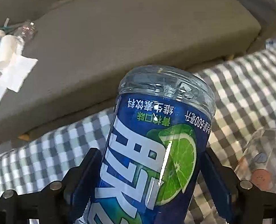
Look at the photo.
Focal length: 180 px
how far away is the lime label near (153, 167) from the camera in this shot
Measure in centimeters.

8.4 centimeters

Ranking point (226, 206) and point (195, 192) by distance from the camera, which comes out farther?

point (195, 192)

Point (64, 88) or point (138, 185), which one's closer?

point (138, 185)

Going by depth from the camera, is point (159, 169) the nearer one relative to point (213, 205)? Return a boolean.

true

